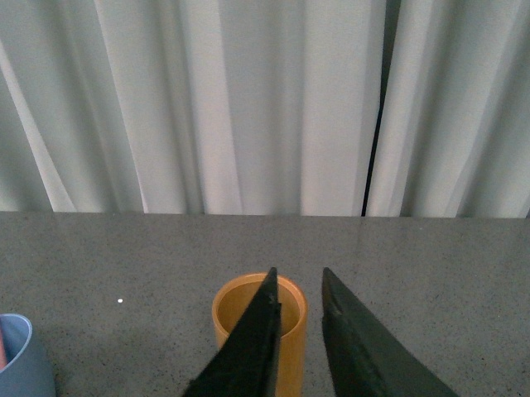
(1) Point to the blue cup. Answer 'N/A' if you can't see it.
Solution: [21, 359]
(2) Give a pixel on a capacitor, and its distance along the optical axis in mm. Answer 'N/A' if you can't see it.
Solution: N/A
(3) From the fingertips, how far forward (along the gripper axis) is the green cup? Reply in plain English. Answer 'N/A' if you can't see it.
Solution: N/A
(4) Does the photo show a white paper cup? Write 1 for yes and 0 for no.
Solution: 0
